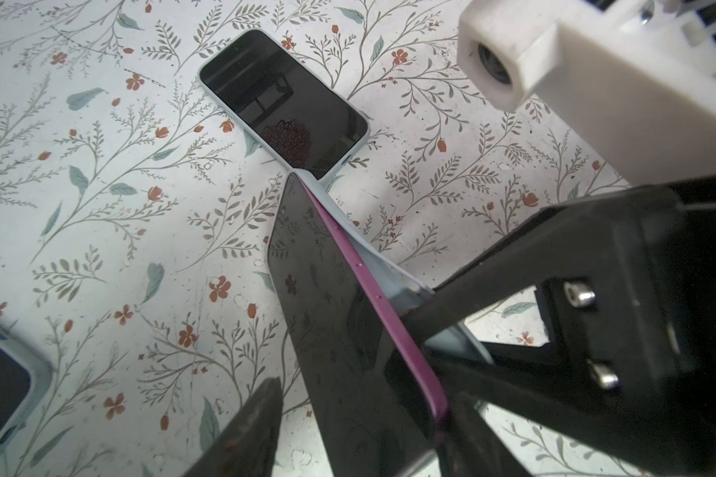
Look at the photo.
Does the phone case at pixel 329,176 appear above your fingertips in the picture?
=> Yes.
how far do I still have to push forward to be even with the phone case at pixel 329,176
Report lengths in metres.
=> Around 0.150 metres to go.
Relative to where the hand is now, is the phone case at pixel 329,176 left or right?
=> Left!
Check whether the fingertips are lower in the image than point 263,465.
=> No.
